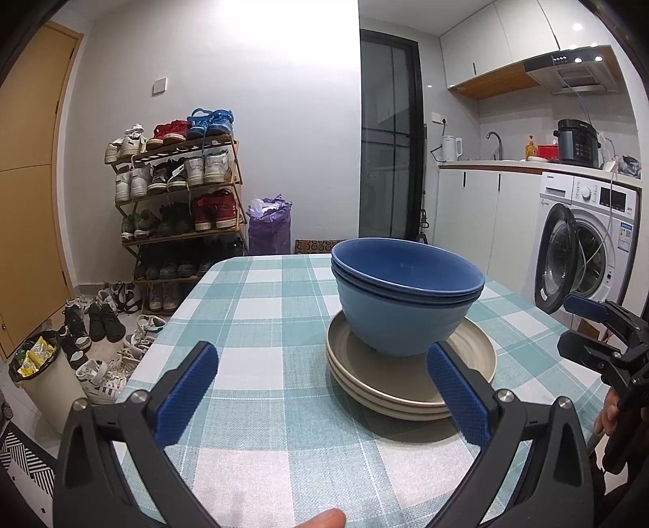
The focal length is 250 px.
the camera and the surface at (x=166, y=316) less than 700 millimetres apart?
No
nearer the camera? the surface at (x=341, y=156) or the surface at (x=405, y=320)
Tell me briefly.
Going with the surface at (x=405, y=320).
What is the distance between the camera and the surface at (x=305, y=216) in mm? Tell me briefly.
The camera is 1355 millimetres from the surface at (x=305, y=216).
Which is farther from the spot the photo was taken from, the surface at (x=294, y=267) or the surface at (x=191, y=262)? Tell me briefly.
The surface at (x=191, y=262), it's more distant.
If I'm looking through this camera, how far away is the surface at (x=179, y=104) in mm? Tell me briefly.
I'd estimate 1016 millimetres.
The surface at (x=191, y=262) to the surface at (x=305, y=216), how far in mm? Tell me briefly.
That's roughly 658 millimetres.
